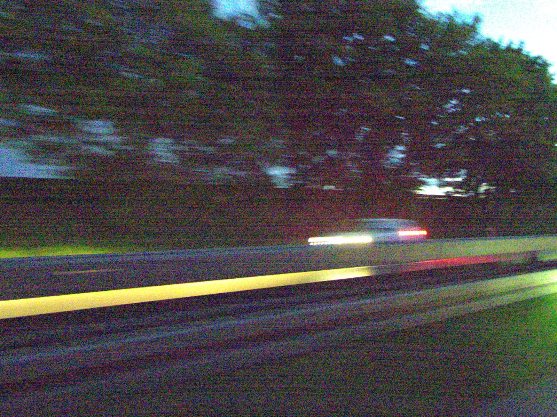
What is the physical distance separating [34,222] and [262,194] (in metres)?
11.1

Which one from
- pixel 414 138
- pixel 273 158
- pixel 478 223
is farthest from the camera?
pixel 478 223

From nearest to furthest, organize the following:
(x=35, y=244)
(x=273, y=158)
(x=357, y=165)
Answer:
(x=35, y=244)
(x=273, y=158)
(x=357, y=165)

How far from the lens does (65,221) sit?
1420cm

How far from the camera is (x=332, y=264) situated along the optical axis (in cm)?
297

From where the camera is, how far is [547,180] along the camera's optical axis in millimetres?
34007

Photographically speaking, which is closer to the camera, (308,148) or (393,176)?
(308,148)

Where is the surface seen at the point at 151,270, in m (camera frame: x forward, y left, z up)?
(9.75, 3.65, -1.72)

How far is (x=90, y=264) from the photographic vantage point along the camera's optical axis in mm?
12433

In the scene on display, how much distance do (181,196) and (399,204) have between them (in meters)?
15.3

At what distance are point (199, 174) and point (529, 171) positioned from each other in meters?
29.1

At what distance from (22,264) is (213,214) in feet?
27.1

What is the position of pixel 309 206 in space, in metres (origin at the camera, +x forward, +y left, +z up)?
(20.86, -1.87, 0.10)

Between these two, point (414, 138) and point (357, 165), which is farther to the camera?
point (414, 138)

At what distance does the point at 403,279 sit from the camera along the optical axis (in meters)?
4.45

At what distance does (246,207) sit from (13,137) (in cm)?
1049

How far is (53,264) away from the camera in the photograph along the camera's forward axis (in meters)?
12.0

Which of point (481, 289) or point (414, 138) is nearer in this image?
point (481, 289)

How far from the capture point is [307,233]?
19.6 metres

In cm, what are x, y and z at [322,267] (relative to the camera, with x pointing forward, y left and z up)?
(291, -37, -48)

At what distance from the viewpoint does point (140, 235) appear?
15006 mm

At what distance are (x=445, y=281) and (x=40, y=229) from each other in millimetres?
14644

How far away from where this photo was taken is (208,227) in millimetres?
17080
